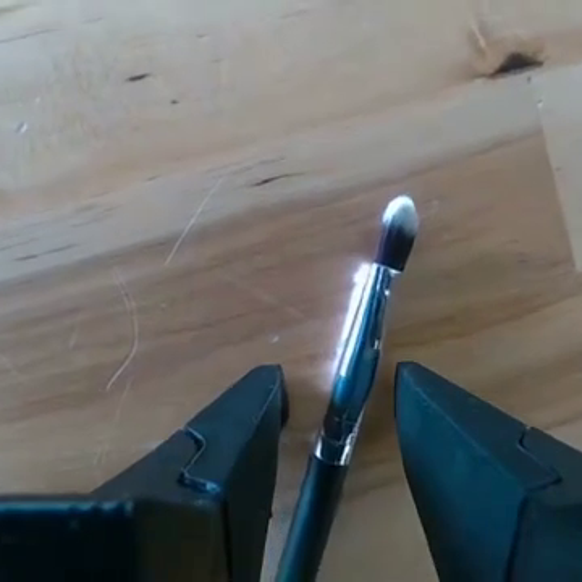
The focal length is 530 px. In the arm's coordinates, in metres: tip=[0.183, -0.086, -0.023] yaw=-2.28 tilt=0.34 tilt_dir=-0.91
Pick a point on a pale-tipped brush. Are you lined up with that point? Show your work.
Pale-tipped brush: at (369, 307)
Where the gripper would land: (346, 382)
Offset right in the picture ≈ 0.003 m
Offset up in the picture ≈ 0.016 m
Picture right, in the arm's axes = (cos(yaw), sin(yaw)) = (cos(-2.28), sin(-2.28)) = (-0.651, -0.759)
Picture up, in the arm's axes = (-sin(yaw), cos(yaw)) = (0.759, -0.651)
Move = offset right * picture right + offset up * picture up = 0.003 * (-0.651, -0.759) + 0.016 * (0.759, -0.651) = (0.010, -0.013) m
New position = tip + move = (0.183, -0.086) + (0.010, -0.013) = (0.193, -0.099) m
Length of the move = sqrt(0.010^2 + (-0.013)^2) = 0.016 m
Lined up (within 0.02 m)? 0.016 < 0.02, so yes
